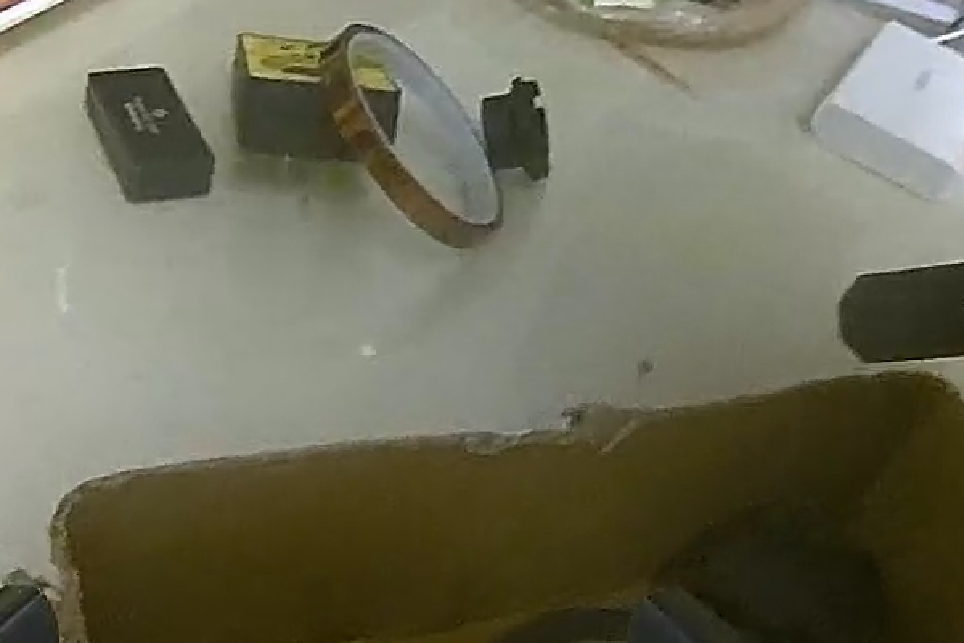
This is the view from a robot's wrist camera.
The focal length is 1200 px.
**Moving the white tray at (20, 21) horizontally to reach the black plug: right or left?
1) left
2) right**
2)

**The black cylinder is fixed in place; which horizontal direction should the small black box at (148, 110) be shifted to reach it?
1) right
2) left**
1)

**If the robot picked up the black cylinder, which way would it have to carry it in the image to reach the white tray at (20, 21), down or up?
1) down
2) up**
2)

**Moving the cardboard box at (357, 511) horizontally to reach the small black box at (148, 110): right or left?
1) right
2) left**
2)

